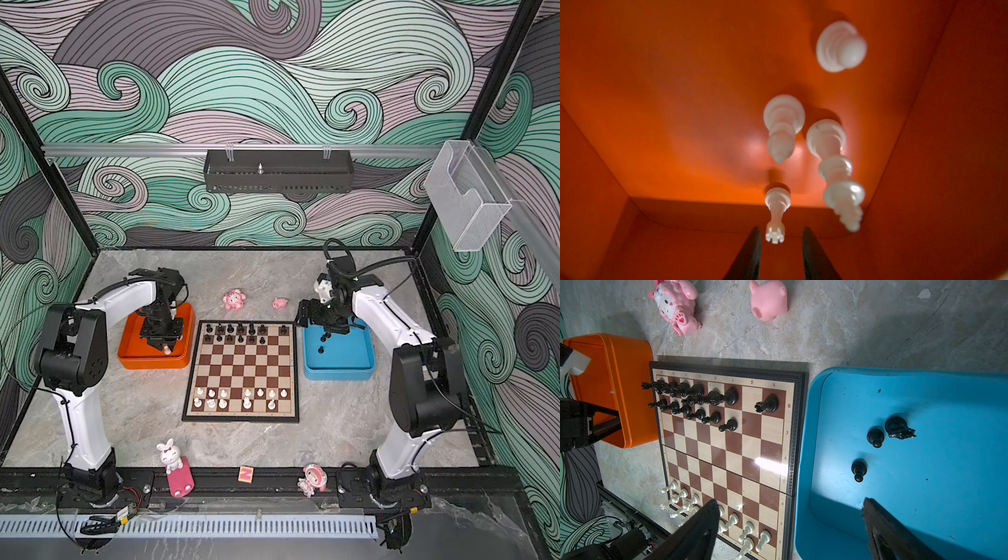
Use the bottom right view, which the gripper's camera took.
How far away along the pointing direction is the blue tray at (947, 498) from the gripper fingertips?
3.7 cm
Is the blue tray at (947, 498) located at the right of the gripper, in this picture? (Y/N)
Y
